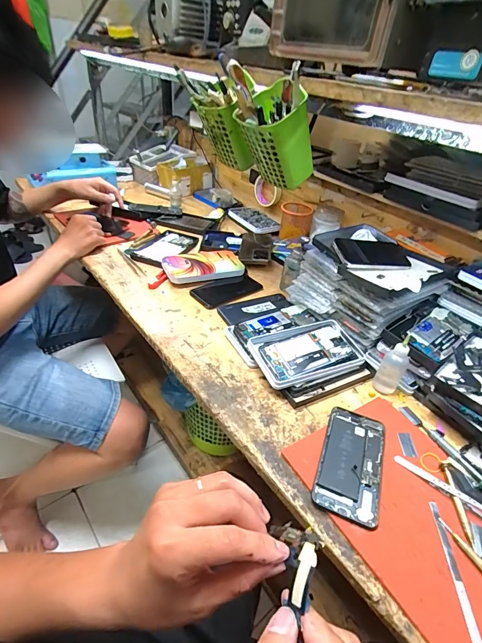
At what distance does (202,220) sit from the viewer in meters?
1.003

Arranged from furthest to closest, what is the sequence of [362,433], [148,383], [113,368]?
1. [148,383]
2. [113,368]
3. [362,433]

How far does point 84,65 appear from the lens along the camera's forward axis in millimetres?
995

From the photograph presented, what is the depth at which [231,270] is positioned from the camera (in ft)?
2.566

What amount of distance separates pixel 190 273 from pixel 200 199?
0.518m

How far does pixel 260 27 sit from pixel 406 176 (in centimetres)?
38.2

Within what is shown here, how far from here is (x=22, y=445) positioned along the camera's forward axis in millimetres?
1120

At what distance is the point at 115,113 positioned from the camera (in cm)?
167.7

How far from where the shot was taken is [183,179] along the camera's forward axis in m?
1.127

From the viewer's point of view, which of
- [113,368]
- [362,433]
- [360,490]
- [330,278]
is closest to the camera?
[360,490]

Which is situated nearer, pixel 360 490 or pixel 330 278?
pixel 360 490

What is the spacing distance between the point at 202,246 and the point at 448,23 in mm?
602

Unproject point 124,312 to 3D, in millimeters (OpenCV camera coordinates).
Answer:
(-222, -18, 663)

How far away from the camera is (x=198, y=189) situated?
116.8 centimetres

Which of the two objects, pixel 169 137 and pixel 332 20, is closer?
pixel 332 20

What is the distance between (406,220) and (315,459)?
22.29 inches

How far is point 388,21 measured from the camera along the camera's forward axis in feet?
1.397

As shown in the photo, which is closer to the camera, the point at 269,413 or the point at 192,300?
the point at 269,413

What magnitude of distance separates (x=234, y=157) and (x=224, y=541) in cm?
56.6

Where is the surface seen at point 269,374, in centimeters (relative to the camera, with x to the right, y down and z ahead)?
(4.4, 8.0, 52.8)

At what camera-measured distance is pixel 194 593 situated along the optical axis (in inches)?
9.47

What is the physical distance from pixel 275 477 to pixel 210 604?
0.652 feet

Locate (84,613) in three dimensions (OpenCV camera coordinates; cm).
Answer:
(-11.8, 22.1, 26.2)
